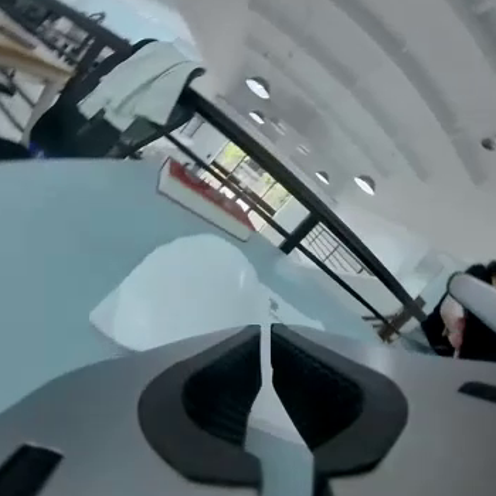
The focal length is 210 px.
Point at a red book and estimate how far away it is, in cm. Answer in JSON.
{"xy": [177, 184], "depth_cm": 44.2}
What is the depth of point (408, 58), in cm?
237.9
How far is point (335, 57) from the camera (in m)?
3.360
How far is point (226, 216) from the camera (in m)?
0.534
